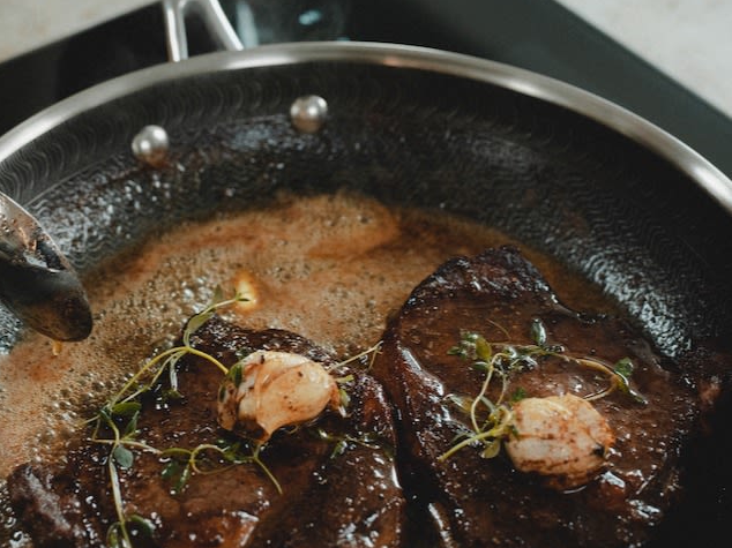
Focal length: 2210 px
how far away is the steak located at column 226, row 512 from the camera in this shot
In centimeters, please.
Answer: 63.6cm.
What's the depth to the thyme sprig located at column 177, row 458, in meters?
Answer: 0.653m.
